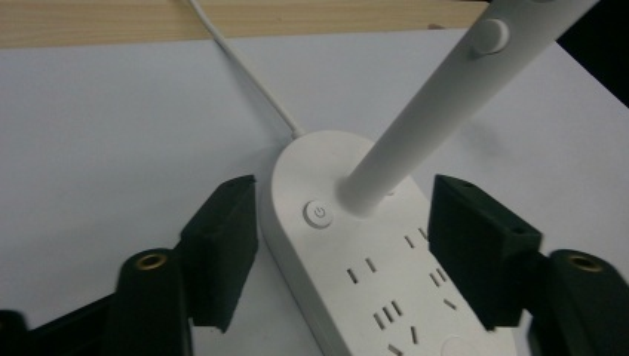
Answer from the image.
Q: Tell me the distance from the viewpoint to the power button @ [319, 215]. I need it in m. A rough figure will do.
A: The depth is 0.17 meters.
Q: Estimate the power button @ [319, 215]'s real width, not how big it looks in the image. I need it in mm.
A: The power button @ [319, 215]: about 13 millimeters.
